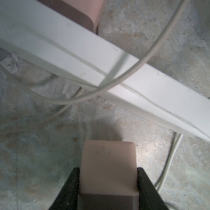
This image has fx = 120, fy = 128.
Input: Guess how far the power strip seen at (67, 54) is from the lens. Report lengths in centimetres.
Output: Maybe 6.3 cm.
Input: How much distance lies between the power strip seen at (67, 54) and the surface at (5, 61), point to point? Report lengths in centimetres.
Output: approx 7.6 cm
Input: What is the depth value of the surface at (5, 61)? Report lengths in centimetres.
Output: The surface at (5, 61) sits about 10.1 cm away.
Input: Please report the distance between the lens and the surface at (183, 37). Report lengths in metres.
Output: Looks like 0.121 m.
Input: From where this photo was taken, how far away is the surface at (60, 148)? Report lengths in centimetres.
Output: It's about 10.8 cm away.
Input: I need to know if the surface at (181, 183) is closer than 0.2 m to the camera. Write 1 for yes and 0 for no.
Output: 1
